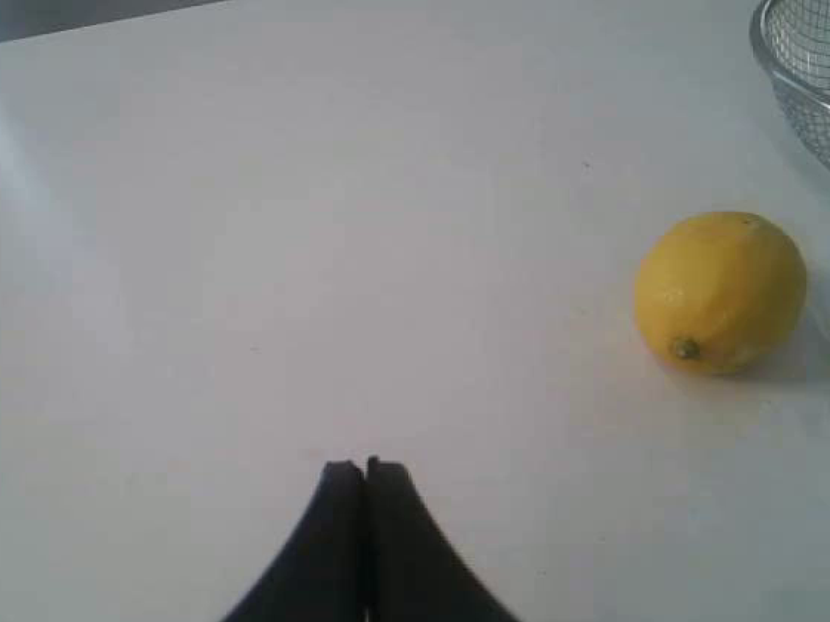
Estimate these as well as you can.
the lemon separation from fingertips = 0.180 m
